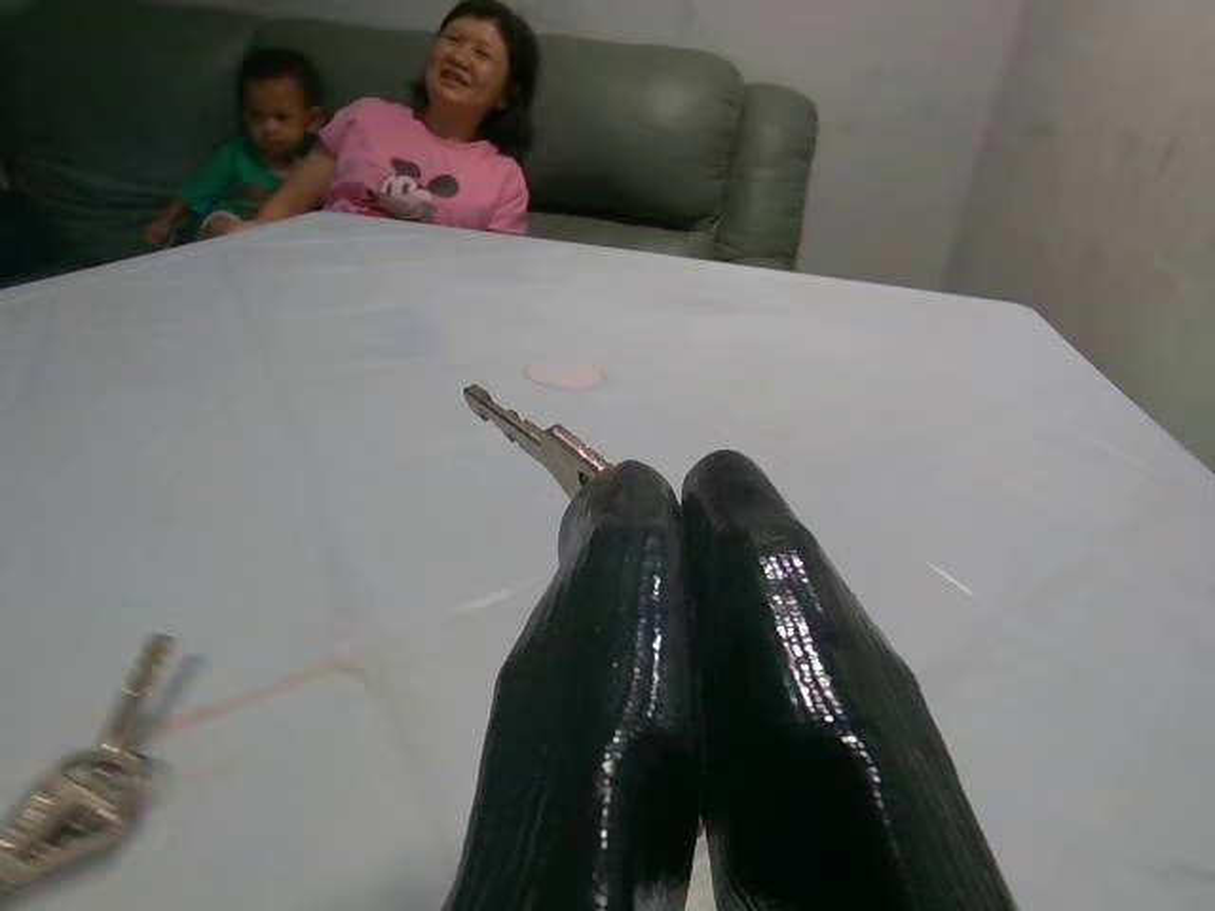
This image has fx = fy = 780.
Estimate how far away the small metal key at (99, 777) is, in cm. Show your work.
Physical size ≈ 2.0 cm
Opposite edges: (71, 755), (139, 809)
Size in pixels = √((139 − 71)² + (809 − 755)²) = 87 px
Depth = focal length × physical size / size in pixels = 780 × 2.0 / 87 = 17.9 cm
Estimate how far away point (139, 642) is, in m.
0.214
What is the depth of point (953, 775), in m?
0.061
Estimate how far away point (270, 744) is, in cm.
18.8
